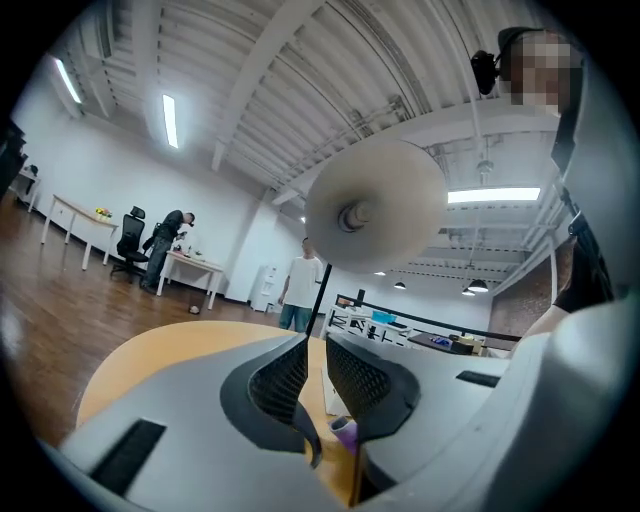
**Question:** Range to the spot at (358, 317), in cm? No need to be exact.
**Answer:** Its depth is about 248 cm.

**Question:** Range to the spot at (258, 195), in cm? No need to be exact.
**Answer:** Its depth is about 355 cm.

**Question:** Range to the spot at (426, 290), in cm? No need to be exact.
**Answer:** Its depth is about 446 cm.

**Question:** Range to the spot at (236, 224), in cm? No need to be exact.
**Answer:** Its depth is about 328 cm.

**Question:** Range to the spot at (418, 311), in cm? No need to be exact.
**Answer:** Its depth is about 441 cm.

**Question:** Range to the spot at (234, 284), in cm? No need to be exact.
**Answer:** Its depth is about 317 cm.

